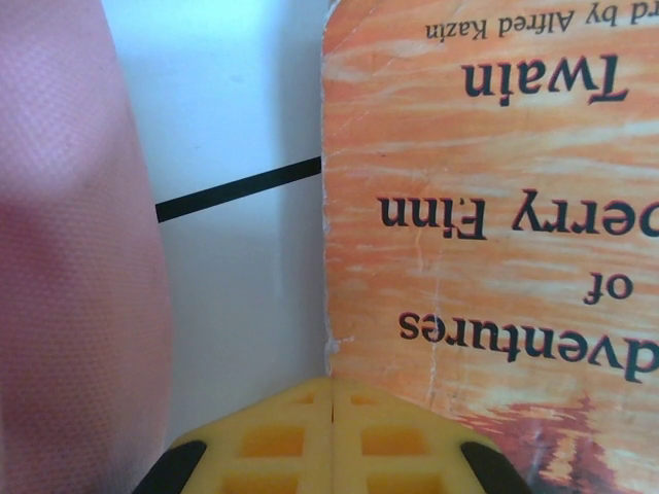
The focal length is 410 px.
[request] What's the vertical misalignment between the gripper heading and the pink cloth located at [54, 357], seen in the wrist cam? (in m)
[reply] 0.033 up
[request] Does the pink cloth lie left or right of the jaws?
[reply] left
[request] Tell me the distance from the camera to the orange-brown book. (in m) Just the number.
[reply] 0.070
